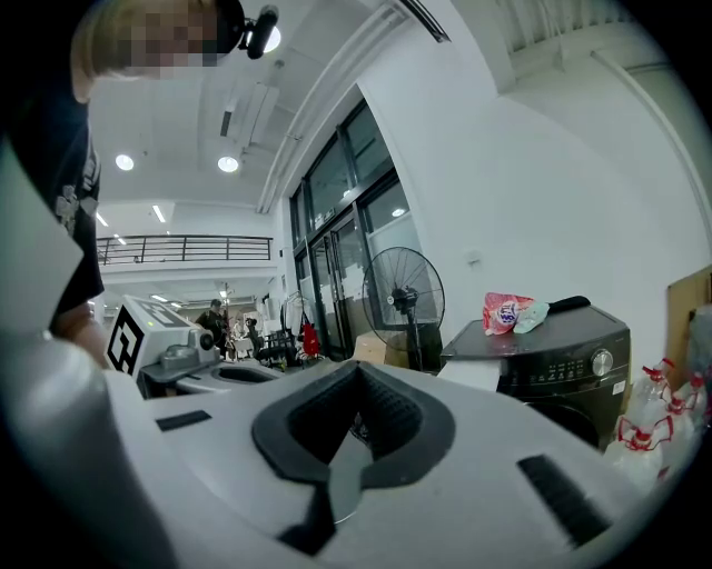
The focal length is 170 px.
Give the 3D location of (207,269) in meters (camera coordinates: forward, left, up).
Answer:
(3.781, 4.213, 0.349)

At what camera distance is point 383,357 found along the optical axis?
150.3cm

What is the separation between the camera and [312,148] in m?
3.236

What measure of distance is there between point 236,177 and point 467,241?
18.810ft

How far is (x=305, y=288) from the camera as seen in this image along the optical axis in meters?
4.022

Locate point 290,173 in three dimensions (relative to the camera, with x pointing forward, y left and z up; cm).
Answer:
(382.7, 176.5, 286.7)

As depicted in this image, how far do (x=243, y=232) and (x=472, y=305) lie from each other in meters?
5.799

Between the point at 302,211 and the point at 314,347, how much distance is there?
10.941ft

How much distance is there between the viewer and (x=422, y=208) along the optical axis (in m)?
1.349

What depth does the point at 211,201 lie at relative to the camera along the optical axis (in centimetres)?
405.9

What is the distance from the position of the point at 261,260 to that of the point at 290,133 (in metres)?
3.512

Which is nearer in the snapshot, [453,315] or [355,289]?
[453,315]

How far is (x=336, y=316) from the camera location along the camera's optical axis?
3007mm

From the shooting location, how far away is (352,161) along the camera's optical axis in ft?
8.774

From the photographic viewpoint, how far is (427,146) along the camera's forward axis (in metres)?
1.208

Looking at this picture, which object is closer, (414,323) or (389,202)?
(414,323)

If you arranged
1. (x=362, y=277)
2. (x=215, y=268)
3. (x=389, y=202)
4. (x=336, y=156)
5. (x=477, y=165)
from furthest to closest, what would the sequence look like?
1. (x=215, y=268)
2. (x=336, y=156)
3. (x=362, y=277)
4. (x=389, y=202)
5. (x=477, y=165)
